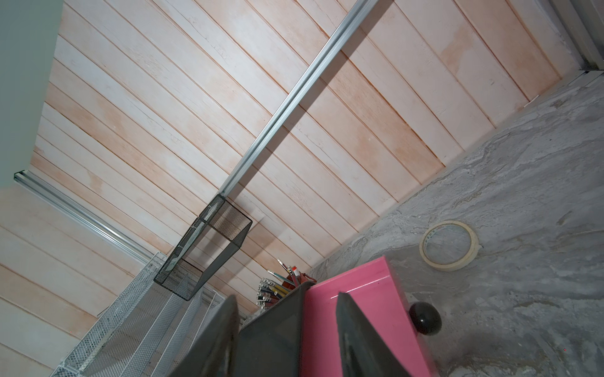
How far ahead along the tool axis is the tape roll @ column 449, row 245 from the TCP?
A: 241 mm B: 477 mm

A

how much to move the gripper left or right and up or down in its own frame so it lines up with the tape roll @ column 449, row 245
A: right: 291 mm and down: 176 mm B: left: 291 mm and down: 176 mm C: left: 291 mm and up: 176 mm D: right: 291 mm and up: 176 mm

A

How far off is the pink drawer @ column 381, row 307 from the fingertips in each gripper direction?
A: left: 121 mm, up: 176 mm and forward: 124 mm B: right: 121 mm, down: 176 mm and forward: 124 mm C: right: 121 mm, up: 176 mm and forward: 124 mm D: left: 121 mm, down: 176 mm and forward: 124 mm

B

